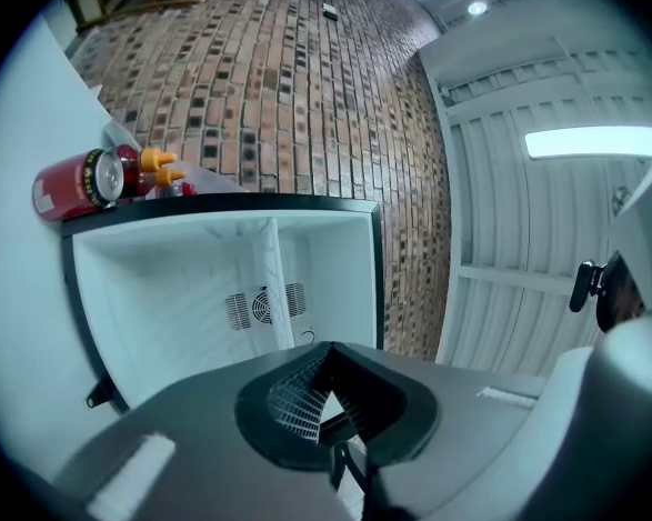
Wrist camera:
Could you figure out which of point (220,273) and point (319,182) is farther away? Point (319,182).
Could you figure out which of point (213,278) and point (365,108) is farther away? Point (365,108).
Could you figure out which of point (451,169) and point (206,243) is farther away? Point (451,169).
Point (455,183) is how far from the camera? 119.0 cm.
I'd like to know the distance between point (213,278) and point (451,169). 177.0 cm.
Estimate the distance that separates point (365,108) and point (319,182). 52.5 cm.
